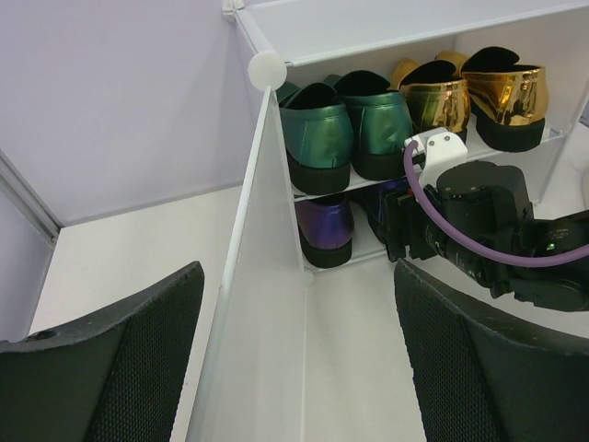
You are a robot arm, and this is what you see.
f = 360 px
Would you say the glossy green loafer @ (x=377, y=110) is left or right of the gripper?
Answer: right
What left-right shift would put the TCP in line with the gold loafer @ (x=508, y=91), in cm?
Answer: 26.4 cm to the right
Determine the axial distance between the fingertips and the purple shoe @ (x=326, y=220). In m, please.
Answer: 0.240 m
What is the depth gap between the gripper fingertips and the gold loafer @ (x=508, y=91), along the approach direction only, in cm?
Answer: 33.1 cm
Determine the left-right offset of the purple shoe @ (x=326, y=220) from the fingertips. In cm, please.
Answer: 3.9 cm to the right
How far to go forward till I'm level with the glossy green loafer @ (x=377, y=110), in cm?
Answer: 28.9 cm
